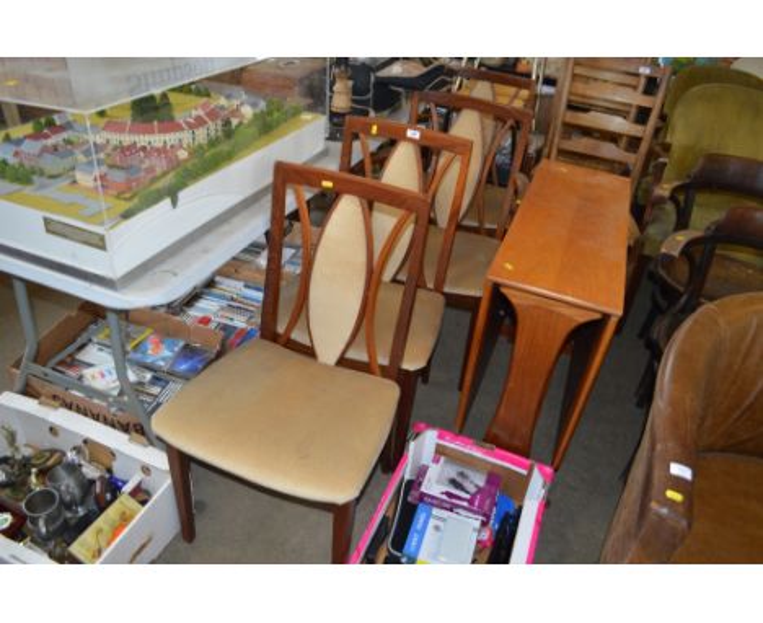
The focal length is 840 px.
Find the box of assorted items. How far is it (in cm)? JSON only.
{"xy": [97, 371], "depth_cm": 189.9}
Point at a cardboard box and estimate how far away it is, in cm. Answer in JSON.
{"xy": [74, 331], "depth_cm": 200.3}
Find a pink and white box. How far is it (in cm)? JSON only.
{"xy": [478, 457], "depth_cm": 178.7}
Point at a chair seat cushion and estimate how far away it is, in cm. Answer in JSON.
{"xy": [282, 421], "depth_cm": 156.2}
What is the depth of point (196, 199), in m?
1.66
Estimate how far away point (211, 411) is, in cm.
156.6
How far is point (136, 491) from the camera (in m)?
1.74
